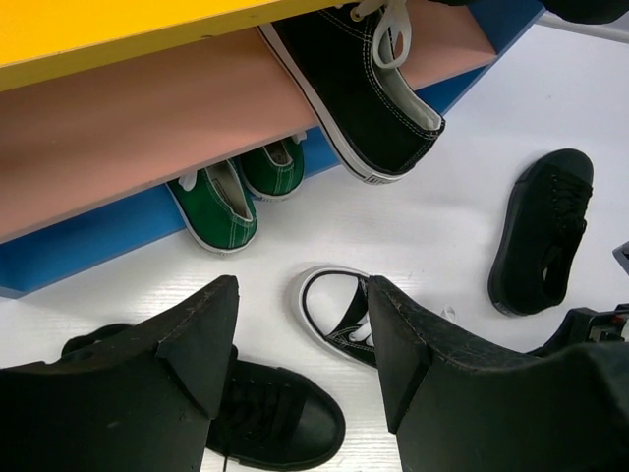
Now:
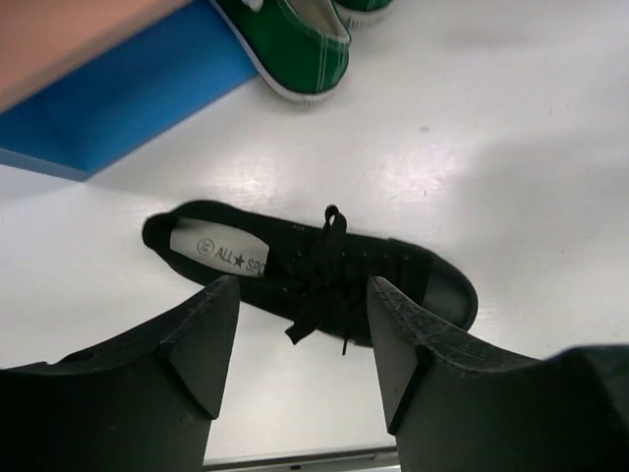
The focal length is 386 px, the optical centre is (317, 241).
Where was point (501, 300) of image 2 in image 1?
[371, 426]
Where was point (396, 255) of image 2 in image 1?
[279, 382]
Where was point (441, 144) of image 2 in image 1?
[327, 292]
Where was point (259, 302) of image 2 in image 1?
hidden
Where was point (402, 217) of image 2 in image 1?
[292, 349]
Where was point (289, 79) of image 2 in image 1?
[208, 236]
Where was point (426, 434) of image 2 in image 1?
on the gripper
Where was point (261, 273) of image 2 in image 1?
hidden
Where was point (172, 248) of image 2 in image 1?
hidden
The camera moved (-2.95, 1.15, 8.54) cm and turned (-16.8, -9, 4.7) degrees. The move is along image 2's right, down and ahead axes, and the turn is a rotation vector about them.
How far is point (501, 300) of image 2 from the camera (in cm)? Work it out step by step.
Match in image 1: (371, 426)
Lens distortion: small
Corrected for the turn = (371, 426) rotated by (16.8, 9, -4.7) degrees = (437, 298)
Shift in x = 437 - 501 = -64 px
Pixels from centre = 437 - 317 = 120 px
Depth = (focal length × move right - pixels from centre × move ahead) / shift = (386 × (-2.95) - 120 × 8.54) / (-64) = (-1138.7 - 1024.8) / (-64) = -2163.5 / (-64) = 33.8 cm
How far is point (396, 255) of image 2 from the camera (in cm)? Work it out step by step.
Match in image 1: (279, 382)
Lens distortion: small
Corrected for the turn = (279, 382) rotated by (16.8, 9, -4.7) degrees = (347, 263)
Shift in x = 347 - 396 = -49 px
Pixels from centre = 347 - 317 = 30 px
Depth = (focal length × move right - pixels from centre × move ahead) / shift = (386 × (-2.95) - 30 × 8.54) / (-49) = (-1138.7 - 256.2) / (-49) = -1394.9 / (-49) = 28.5 cm
